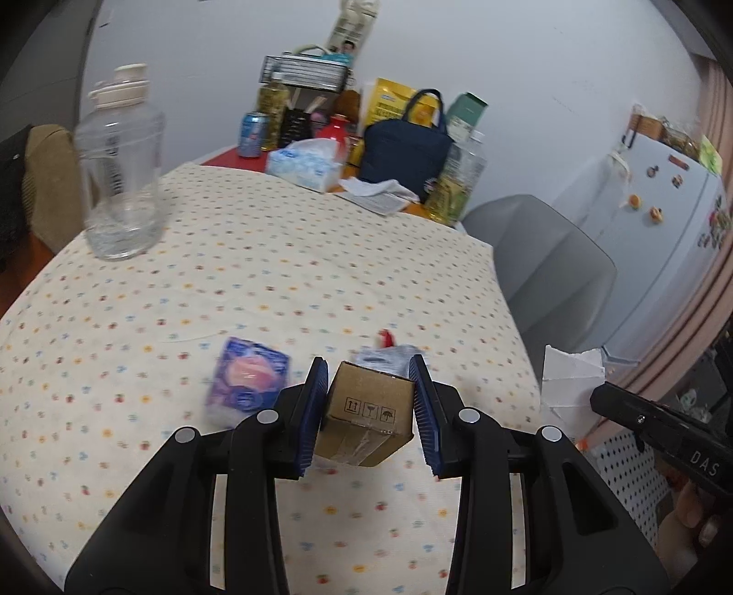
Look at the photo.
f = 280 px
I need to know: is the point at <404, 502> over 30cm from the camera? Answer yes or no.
no
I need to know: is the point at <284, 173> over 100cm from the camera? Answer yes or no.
no
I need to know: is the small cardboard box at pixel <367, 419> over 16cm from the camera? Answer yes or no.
no
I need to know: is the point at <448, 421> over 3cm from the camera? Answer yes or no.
yes
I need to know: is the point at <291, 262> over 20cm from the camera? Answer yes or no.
yes
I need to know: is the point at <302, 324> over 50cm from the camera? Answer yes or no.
no
